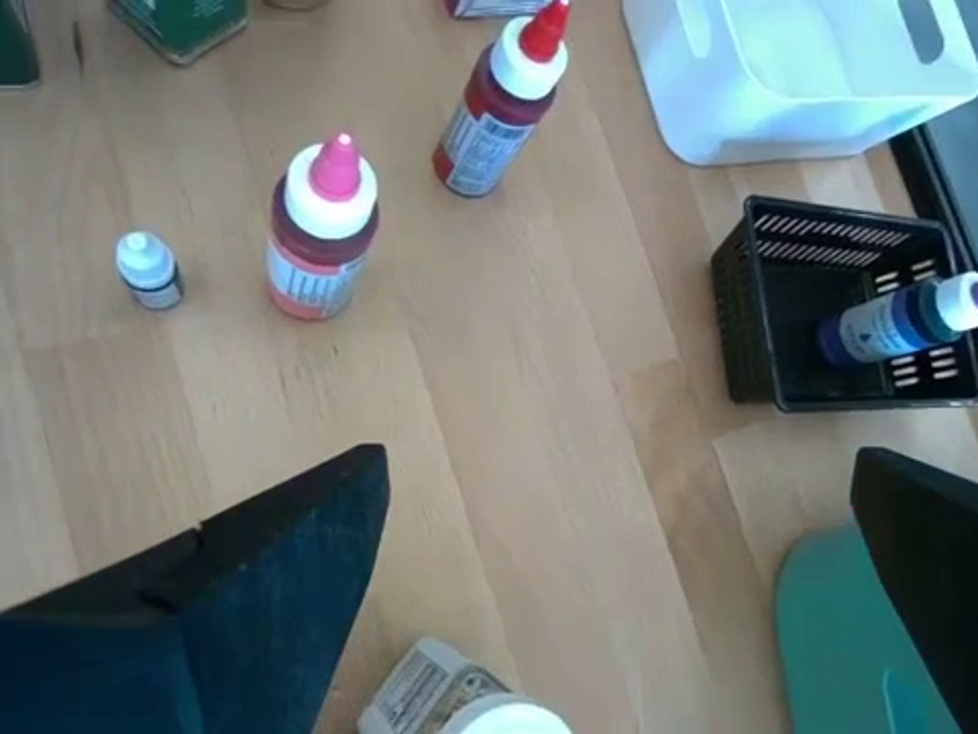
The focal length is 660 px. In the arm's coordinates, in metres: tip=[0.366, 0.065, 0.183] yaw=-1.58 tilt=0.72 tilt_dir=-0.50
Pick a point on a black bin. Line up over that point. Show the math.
Black bin: at (797, 321)
Where the gripper would land: (414, 517)
Error right in the image ~ 0.224 m
Error up in the image ~ 0.120 m
Image right, in the arm's axes = (cos(yaw), sin(yaw)) = (cos(-1.58), sin(-1.58)) = (-0.009, -1.000)
Image up, in the arm's axes = (-sin(yaw), cos(yaw)) = (1.000, -0.009)
Move = error right * image right + error up * image up = 0.224 * (-0.009, -1.000) + 0.120 * (1.000, -0.009) = (0.118, -0.225) m
New position = tip + move = (0.366, 0.065) + (0.118, -0.225) = (0.484, -0.160) m
Length of the move = sqrt(0.118**2 + (-0.225)**2) = 0.254 m
Lined up before moving (within 0.02 m)? 0.254 >= 0.02, so no
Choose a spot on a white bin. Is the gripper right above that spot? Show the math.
White bin: at (813, 72)
Where the gripper would land: (414, 517)
Error right in the image ~ 0.255 m
Error up in the image ~ 0.305 m
Image right, in the arm's axes = (cos(yaw), sin(yaw)) = (cos(-1.58), sin(-1.58)) = (-0.009, -1.000)
Image up, in the arm's axes = (-sin(yaw), cos(yaw)) = (1.000, -0.009)
Move = error right * image right + error up * image up = 0.255 * (-0.009, -1.000) + 0.305 * (1.000, -0.009) = (0.303, -0.258) m
New position = tip + move = (0.366, 0.065) + (0.303, -0.258) = (0.669, -0.193) m
Length of the move = sqrt(0.303**2 + (-0.258)**2) = 0.398 m
Lined up (within 0.02 m)? 0.398 >= 0.02, so no
